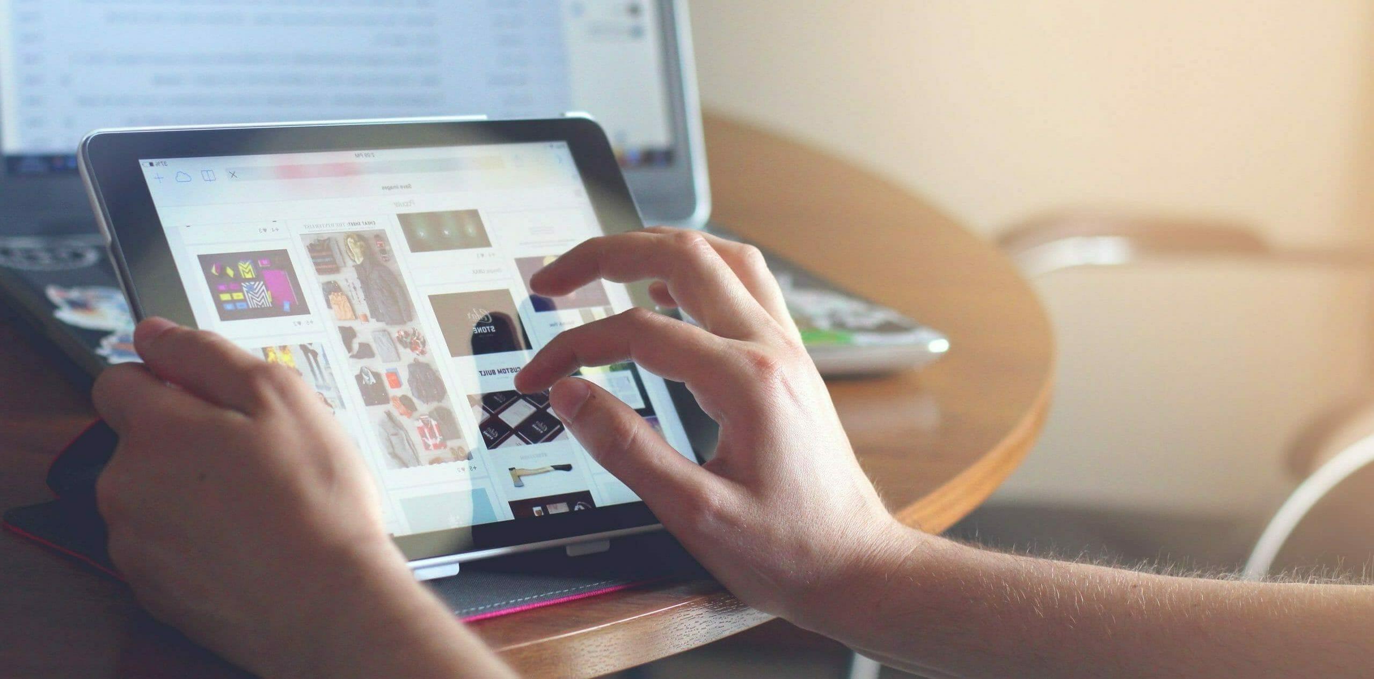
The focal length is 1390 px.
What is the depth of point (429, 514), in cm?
51.3
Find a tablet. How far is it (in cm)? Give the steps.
Position in the image: (399, 302)
Edges: (96, 132), (701, 456)
Size in pixels = sqrt((701 - 96)^2 + (456 - 132)^2) = 686 px
Physical size ≈ 27.0 cm
Distance from the camera = focal length * physical size / size in pixels = 1390 * 27.0 / 686 = 54.7 cm
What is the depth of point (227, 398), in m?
0.468
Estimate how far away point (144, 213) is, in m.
0.527
